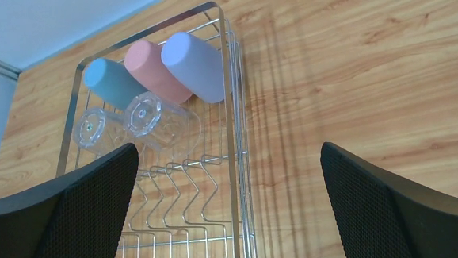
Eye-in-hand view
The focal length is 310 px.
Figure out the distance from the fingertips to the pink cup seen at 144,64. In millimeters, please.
around 322 mm
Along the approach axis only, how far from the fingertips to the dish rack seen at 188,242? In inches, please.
around 2.3 in
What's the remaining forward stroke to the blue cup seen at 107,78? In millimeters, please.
around 264 mm
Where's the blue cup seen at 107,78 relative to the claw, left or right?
left
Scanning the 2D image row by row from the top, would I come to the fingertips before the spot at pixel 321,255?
yes
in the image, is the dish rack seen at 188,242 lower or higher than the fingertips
lower
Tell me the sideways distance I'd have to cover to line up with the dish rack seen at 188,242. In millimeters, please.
left by 61 mm
